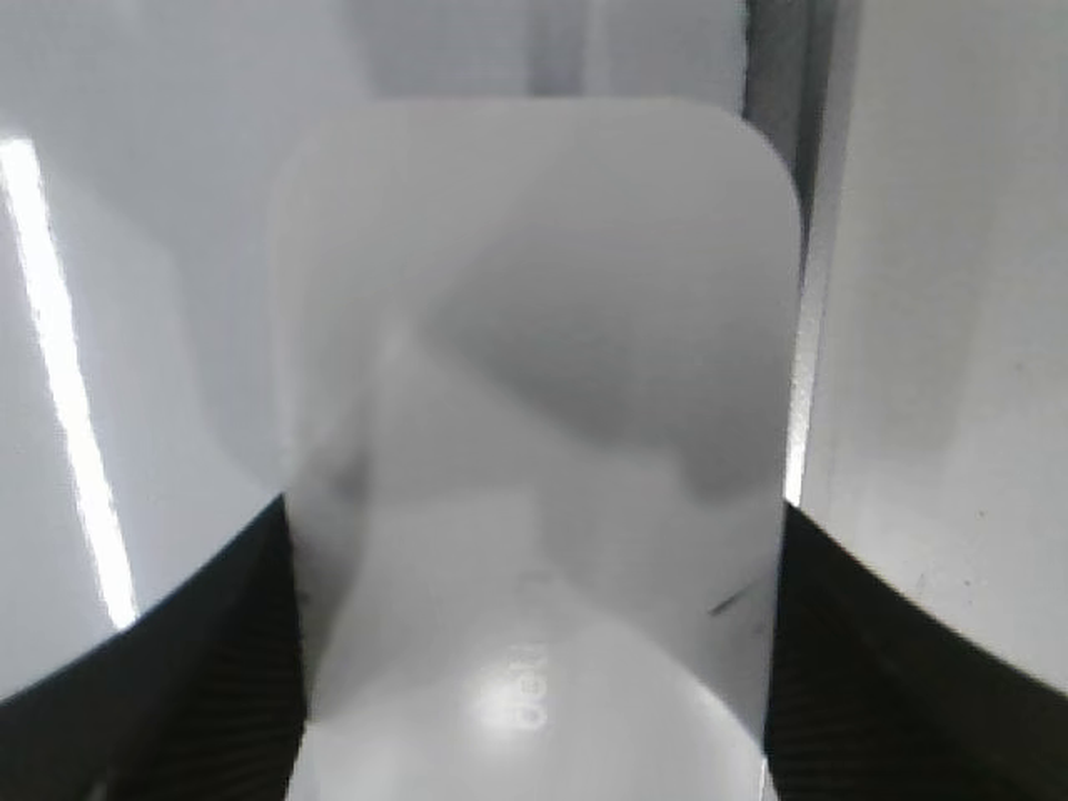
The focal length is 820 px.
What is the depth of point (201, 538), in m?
0.179
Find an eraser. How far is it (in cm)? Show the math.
Location: (534, 419)
Opposite edges: (289, 449), (783, 449)
Apparent span = 783 - 289 = 494 px
Actual span ≈ 5.9 cm
Depth = focal length · actual span / apparent span = 820 · 5.9 / 494 = 9.8 cm
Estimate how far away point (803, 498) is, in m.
0.180
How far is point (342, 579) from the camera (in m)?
0.103
